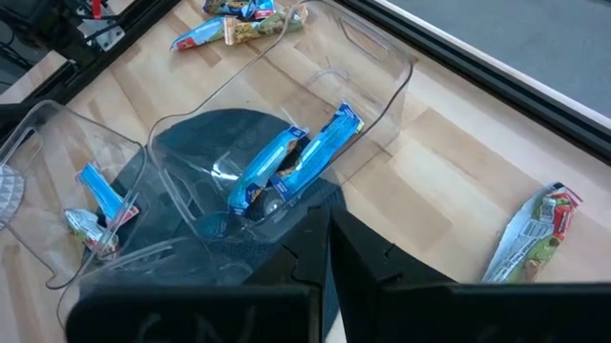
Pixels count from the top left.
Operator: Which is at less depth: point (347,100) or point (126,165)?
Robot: Point (347,100).
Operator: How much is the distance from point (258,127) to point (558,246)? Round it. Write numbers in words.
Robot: Thirty-five centimetres.
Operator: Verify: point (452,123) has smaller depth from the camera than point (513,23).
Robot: Yes.
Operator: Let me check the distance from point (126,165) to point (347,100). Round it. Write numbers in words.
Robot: Thirty-five centimetres.
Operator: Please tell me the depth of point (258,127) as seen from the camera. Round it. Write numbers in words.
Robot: Forty-three centimetres.
